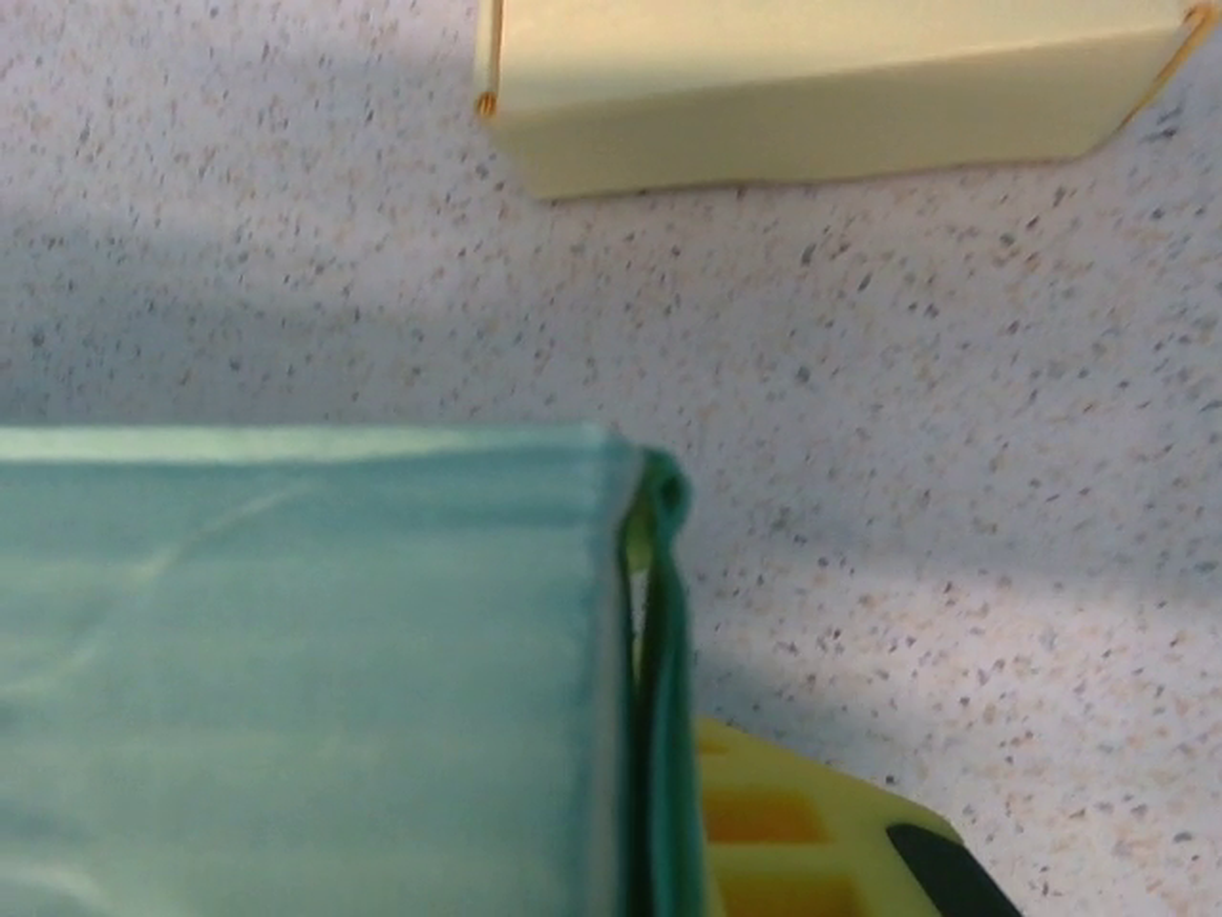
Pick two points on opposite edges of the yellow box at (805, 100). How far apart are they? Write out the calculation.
True span ≈ 15.0 cm
Edges: (474, 100), (1148, 100)
Span in the image = 1148 - 474 = 674 px
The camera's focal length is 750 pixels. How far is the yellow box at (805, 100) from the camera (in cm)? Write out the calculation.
Depth = focal length × true span / span in the image = 750 × 15.0 / 674 = 16.7 cm
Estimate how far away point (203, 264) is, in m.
0.24
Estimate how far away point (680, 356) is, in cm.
19.9
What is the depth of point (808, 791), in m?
0.07
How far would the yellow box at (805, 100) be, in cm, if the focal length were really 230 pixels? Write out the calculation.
Depth = focal length × true span / span in the image = 230 × 15.0 / 674 = 5.1 cm
